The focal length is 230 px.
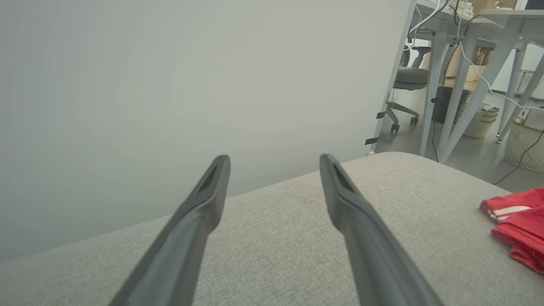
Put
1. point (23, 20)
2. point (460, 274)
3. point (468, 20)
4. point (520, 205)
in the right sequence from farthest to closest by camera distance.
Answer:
point (468, 20) > point (520, 205) > point (23, 20) > point (460, 274)

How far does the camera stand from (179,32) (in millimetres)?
363

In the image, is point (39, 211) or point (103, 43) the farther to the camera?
point (39, 211)

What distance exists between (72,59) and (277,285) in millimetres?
408

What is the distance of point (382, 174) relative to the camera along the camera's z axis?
17.33 inches

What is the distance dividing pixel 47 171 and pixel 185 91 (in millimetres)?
263

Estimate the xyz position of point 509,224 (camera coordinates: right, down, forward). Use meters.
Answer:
(0.304, 0.092, 0.285)

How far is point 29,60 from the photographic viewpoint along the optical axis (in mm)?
289

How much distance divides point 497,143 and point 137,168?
98.68 inches

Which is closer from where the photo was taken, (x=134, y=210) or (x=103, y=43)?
(x=103, y=43)

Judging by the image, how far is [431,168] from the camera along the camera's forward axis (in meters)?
0.482

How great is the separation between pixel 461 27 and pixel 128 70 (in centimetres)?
146.5

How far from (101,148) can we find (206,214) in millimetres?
410

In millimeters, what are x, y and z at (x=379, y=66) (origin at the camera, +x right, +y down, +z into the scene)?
(308, -250, 649)

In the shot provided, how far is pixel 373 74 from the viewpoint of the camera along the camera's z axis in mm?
651

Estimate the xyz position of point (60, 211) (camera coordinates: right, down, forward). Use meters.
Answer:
(-0.379, 0.106, 0.388)

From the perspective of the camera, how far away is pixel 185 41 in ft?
1.224

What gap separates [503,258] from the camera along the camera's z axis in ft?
0.853

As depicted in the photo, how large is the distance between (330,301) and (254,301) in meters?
0.066

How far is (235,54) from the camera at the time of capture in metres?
0.423

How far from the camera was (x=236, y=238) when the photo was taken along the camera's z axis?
26.5 cm

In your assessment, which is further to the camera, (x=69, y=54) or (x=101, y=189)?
(x=101, y=189)

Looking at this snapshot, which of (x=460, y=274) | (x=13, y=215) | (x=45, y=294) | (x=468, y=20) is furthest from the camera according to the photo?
(x=468, y=20)
